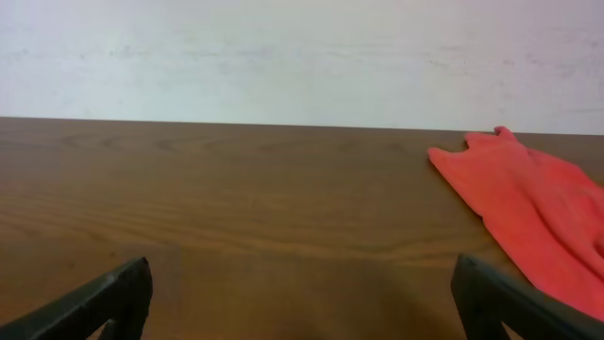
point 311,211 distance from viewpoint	0.38 meters.
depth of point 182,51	0.57 meters.
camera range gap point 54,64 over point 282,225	0.25 meters.
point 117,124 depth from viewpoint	0.63 meters.
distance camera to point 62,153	0.53 meters.
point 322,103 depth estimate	0.58 meters.
